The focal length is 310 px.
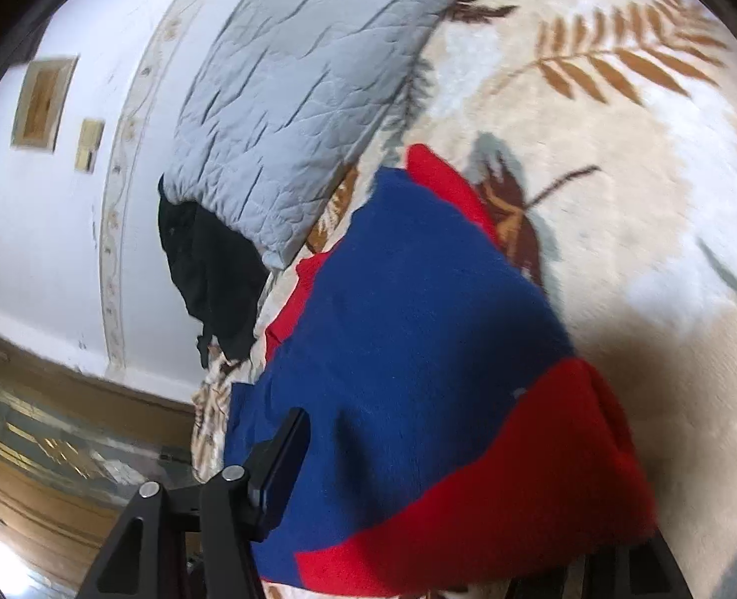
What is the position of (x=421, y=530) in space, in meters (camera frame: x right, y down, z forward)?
(0.019, 0.083, 0.087)

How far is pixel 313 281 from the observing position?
285 mm

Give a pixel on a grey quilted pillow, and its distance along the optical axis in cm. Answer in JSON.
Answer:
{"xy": [288, 106], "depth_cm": 29.4}

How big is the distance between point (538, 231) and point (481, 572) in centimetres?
13.2

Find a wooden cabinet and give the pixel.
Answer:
[53, 454]

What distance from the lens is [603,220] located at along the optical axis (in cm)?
8.6

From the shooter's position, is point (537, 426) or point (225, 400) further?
point (225, 400)

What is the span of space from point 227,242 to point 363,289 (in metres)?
0.451

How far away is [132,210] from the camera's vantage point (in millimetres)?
706

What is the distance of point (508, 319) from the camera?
91mm

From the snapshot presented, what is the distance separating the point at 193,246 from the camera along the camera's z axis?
1.790ft

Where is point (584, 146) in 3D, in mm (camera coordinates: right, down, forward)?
(93, -71, 97)

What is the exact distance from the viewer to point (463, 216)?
0.415 feet

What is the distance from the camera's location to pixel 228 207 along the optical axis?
1.201 ft

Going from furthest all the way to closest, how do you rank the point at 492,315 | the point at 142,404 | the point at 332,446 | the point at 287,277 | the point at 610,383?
the point at 142,404 → the point at 287,277 → the point at 332,446 → the point at 492,315 → the point at 610,383

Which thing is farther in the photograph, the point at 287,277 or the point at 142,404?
the point at 142,404

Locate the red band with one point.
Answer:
(500, 504)

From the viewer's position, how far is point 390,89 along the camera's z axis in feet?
0.901

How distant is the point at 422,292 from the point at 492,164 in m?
0.088

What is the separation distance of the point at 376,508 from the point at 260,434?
0.157 m
